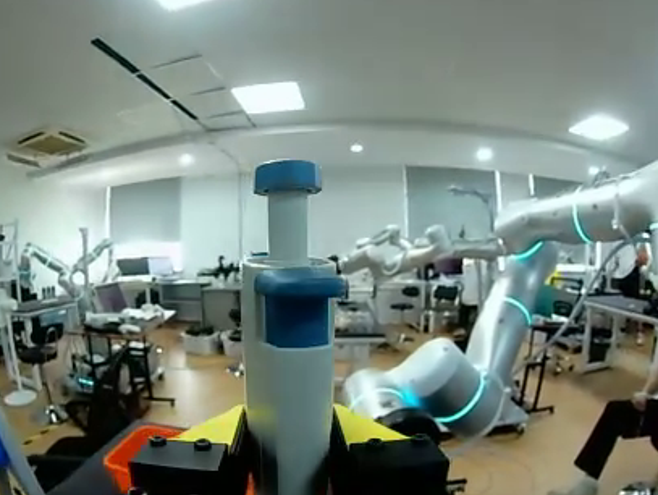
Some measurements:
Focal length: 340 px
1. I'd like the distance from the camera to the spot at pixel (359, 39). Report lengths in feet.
6.9
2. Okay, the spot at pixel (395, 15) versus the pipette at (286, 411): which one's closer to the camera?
pipette at (286, 411)
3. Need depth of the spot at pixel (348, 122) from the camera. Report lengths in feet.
12.1
